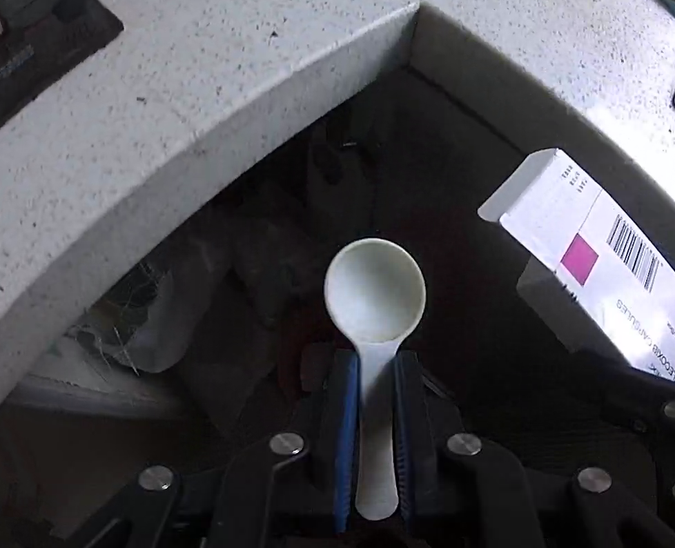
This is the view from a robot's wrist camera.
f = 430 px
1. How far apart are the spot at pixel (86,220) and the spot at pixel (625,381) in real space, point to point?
Best guess: 0.201 m.
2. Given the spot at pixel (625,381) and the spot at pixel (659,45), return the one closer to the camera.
the spot at pixel (625,381)
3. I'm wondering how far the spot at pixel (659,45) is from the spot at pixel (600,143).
I'd say 0.159 m.
